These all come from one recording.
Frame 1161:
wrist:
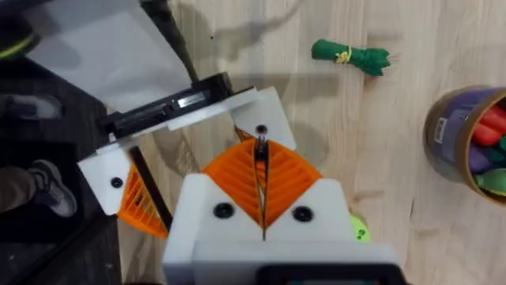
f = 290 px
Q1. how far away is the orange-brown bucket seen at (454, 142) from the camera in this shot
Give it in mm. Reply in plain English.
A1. From the viewpoint of this photo, the orange-brown bucket seen at (454, 142) is 333 mm away.

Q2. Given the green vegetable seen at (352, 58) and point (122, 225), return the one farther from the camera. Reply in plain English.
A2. Checking the green vegetable seen at (352, 58) against point (122, 225), the farther from the camera turns out to be point (122, 225).

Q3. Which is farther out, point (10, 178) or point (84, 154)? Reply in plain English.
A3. For point (10, 178) versus point (84, 154), the deeper object is point (84, 154).

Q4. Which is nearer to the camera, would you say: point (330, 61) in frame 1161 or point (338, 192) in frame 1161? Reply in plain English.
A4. From the camera's viewpoint, the closer of point (330, 61) in frame 1161 and point (338, 192) in frame 1161 is point (338, 192) in frame 1161.

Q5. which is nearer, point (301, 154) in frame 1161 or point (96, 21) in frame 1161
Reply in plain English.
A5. Of point (96, 21) in frame 1161 and point (301, 154) in frame 1161, the one nearer the lens is point (96, 21) in frame 1161.

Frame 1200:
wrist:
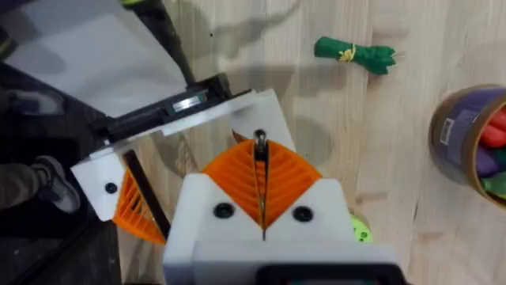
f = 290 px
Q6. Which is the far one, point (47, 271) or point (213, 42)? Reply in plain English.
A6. When point (47, 271) and point (213, 42) are compared by camera distance, the farther is point (213, 42).

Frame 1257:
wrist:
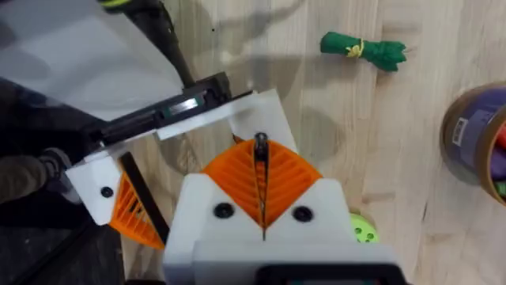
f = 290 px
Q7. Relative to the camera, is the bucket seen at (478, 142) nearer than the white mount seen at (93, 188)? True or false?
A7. false

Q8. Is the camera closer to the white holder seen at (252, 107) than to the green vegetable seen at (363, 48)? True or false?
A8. true

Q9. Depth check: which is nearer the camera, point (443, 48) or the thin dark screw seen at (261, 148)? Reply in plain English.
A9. Depth-wise, of point (443, 48) and the thin dark screw seen at (261, 148), the nearer is the thin dark screw seen at (261, 148).

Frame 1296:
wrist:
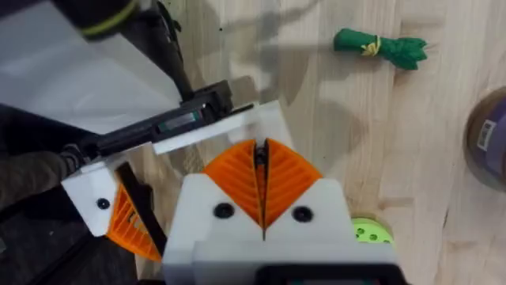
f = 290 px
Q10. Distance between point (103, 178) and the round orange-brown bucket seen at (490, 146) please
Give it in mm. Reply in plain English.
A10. Taking depth into account, point (103, 178) and the round orange-brown bucket seen at (490, 146) are 368 mm apart.

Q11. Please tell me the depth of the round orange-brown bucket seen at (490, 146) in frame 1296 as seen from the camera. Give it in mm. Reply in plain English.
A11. From the lens, the round orange-brown bucket seen at (490, 146) in frame 1296 is about 300 mm away.

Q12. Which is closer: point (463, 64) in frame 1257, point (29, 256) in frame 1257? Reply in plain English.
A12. Weighing point (463, 64) in frame 1257 against point (29, 256) in frame 1257 for camera distance, the nearer is point (463, 64) in frame 1257.

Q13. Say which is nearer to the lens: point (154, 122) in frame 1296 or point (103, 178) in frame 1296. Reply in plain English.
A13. In the depth comparison of point (154, 122) in frame 1296 and point (103, 178) in frame 1296, the closer one is point (154, 122) in frame 1296.

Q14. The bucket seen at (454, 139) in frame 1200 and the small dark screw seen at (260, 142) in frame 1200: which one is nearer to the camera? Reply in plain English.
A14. Comparing the bucket seen at (454, 139) in frame 1200 with the small dark screw seen at (260, 142) in frame 1200, the nearer to the camera is the small dark screw.

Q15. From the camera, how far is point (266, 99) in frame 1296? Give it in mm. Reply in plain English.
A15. The depth of point (266, 99) in frame 1296 is 365 mm.

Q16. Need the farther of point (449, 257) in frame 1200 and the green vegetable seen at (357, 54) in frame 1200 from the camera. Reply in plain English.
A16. Between the green vegetable seen at (357, 54) in frame 1200 and point (449, 257) in frame 1200, the one that lies farther from the camera is point (449, 257) in frame 1200.

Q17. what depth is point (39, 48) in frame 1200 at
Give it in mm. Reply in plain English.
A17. The estimated depth of point (39, 48) in frame 1200 from the camera is 127 mm.

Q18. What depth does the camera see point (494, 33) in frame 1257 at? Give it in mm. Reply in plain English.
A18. The distance from the camera to point (494, 33) in frame 1257 is 348 mm.

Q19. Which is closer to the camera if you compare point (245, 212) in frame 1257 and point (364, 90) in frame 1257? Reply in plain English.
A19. Of the two, point (245, 212) in frame 1257 and point (364, 90) in frame 1257, the one nearest the camera is point (245, 212) in frame 1257.

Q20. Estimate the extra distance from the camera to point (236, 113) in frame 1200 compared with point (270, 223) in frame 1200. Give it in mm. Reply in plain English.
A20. The additional distance from the camera to point (236, 113) in frame 1200, beyond point (270, 223) in frame 1200, is 75 mm.

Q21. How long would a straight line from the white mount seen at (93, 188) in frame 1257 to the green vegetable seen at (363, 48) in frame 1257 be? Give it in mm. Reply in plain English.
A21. The 3D distance between the white mount seen at (93, 188) in frame 1257 and the green vegetable seen at (363, 48) in frame 1257 comes to 317 mm.

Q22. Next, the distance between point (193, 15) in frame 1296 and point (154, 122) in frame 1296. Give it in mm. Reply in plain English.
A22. Taking depth into account, point (193, 15) in frame 1296 and point (154, 122) in frame 1296 are 216 mm apart.

